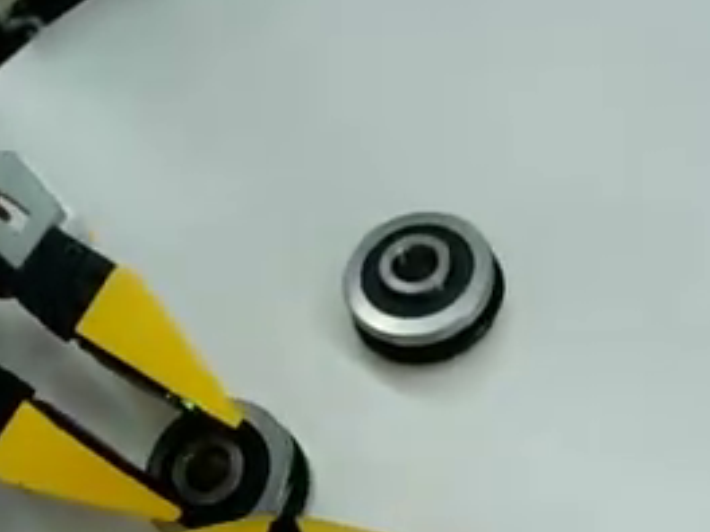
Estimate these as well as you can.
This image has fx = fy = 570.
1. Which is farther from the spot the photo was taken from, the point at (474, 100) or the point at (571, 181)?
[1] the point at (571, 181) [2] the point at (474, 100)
[2]
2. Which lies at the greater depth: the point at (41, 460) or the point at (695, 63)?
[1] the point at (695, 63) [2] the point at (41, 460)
[1]
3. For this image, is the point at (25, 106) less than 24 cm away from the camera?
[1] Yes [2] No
[2]
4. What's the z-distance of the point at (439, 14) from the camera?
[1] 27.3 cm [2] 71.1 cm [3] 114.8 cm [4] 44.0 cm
[1]
